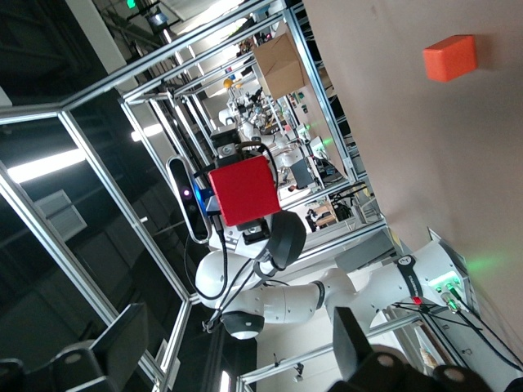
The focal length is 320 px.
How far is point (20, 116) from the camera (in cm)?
116.5
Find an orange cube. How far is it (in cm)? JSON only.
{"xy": [449, 57], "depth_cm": 46.1}
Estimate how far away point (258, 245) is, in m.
0.562
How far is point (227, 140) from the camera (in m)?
0.389
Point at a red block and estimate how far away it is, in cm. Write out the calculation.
Location: (241, 190)
Endpoints: (236, 163), (255, 219)
Apparent span = √((255 - 236)² + (219 - 163)²) = 59 px
True span ≈ 5.5 cm
Distance from the camera = focal length · true span / apparent span = 320 · 5.5 / 59 = 29.8 cm
